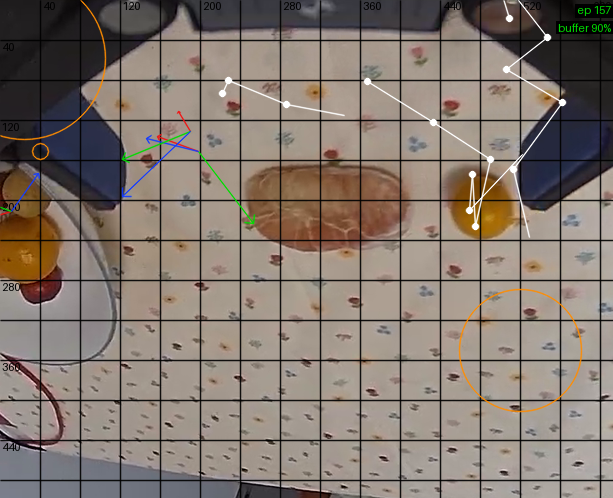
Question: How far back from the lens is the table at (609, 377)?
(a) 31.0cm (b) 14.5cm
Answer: a

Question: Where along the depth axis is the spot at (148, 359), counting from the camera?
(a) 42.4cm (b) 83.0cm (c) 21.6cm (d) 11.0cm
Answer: a

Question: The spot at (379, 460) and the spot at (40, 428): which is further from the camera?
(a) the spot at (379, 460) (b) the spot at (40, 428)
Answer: b

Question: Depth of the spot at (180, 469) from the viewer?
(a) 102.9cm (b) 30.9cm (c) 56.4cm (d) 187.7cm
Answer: c

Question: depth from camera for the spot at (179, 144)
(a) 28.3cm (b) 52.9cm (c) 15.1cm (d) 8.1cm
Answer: a

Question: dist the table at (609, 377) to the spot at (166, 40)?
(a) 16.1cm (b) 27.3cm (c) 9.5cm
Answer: b

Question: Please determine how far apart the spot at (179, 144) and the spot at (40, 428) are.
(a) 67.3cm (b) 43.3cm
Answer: b

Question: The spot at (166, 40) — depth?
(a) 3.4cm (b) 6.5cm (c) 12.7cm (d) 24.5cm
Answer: d

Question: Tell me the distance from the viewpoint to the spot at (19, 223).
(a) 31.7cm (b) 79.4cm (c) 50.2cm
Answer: a

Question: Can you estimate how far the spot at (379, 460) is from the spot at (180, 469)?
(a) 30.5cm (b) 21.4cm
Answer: b

